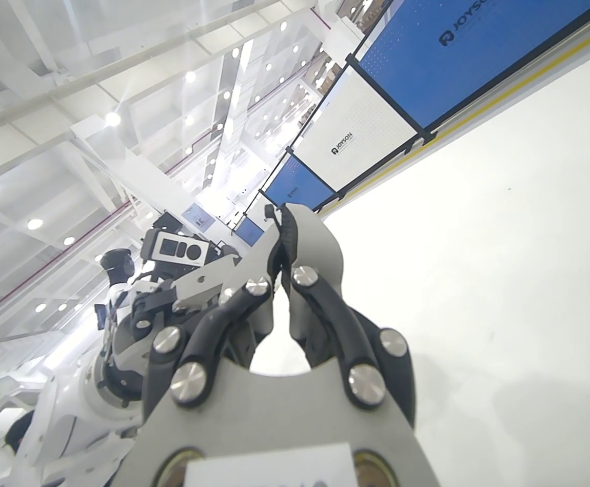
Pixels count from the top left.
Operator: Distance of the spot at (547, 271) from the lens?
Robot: roughly 18.6 cm
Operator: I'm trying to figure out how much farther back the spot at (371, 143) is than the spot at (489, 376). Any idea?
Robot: roughly 240.7 cm
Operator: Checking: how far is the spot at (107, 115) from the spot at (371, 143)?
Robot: roughly 568.2 cm
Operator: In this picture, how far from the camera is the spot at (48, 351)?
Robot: roughly 649.4 cm
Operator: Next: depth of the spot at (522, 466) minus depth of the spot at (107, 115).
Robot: roughly -451.8 cm
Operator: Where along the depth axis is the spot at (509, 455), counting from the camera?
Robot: roughly 14.3 cm
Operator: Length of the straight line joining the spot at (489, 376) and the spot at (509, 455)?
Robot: roughly 4.4 cm
